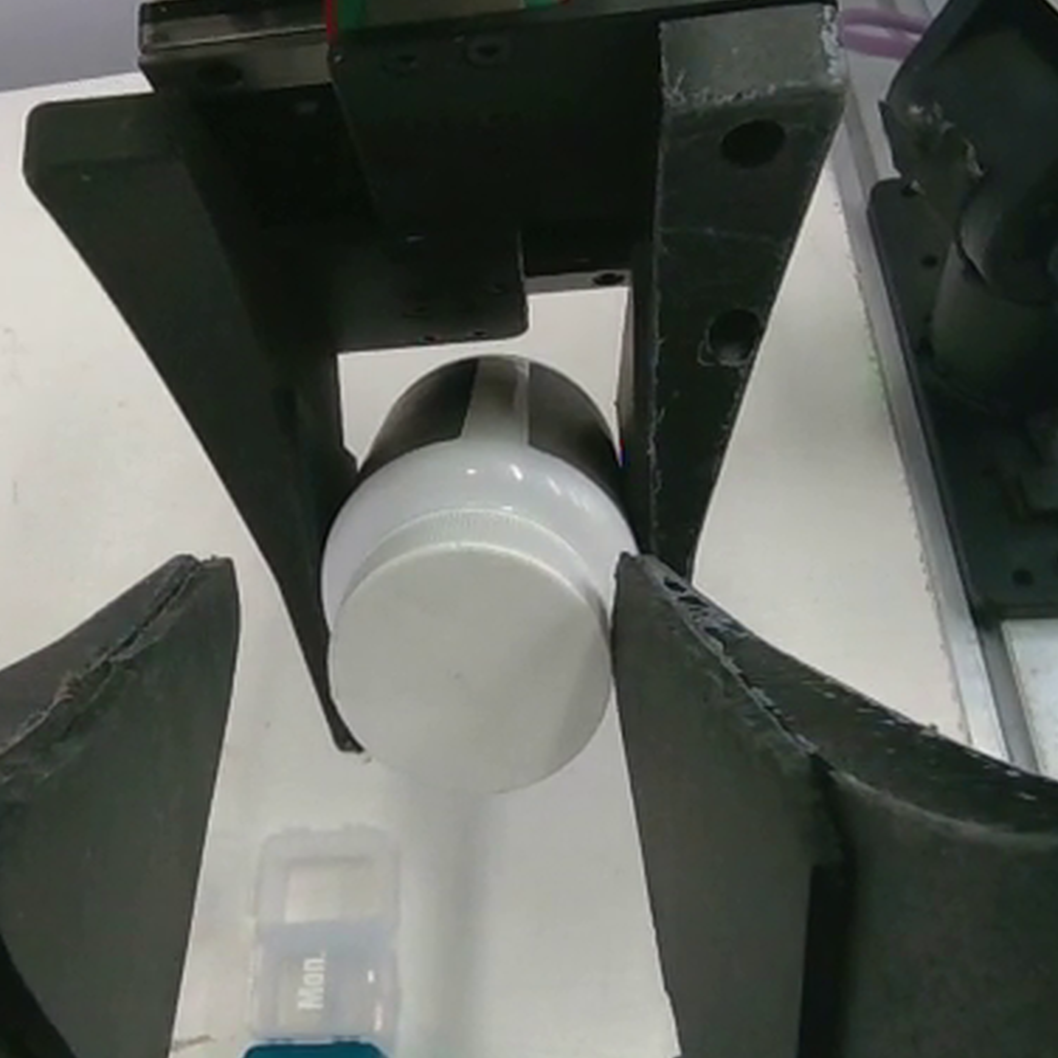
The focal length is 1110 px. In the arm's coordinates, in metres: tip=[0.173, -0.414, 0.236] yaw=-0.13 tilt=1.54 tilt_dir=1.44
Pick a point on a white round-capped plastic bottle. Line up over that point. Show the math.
White round-capped plastic bottle: at (482, 536)
Where the gripper would land: (418, 583)
Offset right in the image ≈ 0.010 m
Offset up in the image ≈ 0.004 m
Image right, in the arm's axes = (cos(yaw), sin(yaw)) = (cos(-0.13), sin(-0.13)) = (0.992, -0.130)
Image up, in the arm's axes = (-sin(yaw), cos(yaw)) = (0.130, 0.992)
Move = offset right × image right + offset up × image up = 0.010 × (0.992, -0.130) + 0.004 × (0.130, 0.992) = (0.010, 0.003) m
New position = tip + move = (0.173, -0.414) + (0.010, 0.003) = (0.183, -0.411) m
Length of the move = √(0.010² + 0.003²) = 0.010 m
Lined up before the move (within 0.02 m)? 0.010 < 0.02, so yes
